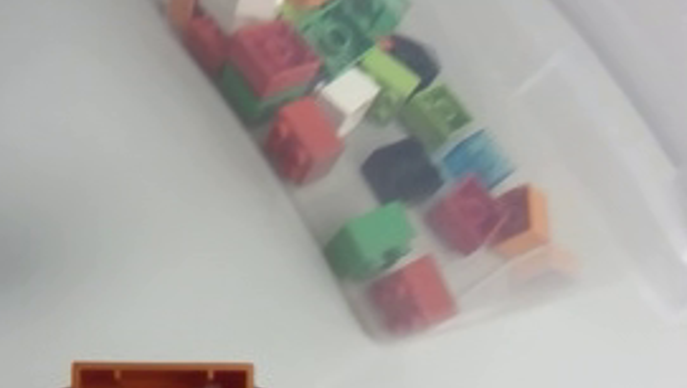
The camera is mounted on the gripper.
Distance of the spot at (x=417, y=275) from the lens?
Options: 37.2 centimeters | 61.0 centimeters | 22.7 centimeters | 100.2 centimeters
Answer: 22.7 centimeters
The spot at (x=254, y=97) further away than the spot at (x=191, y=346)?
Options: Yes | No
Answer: Yes
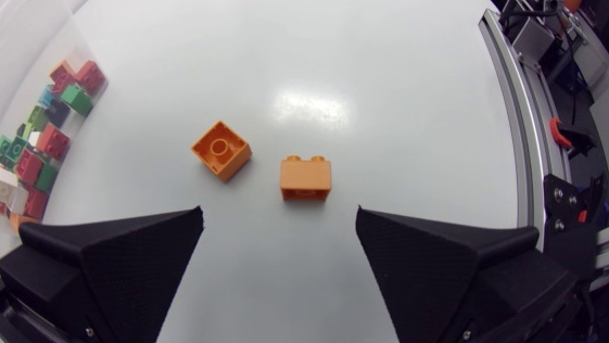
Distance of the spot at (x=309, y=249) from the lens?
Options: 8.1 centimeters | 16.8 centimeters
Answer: 16.8 centimeters
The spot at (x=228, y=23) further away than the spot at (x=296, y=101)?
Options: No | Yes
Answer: Yes
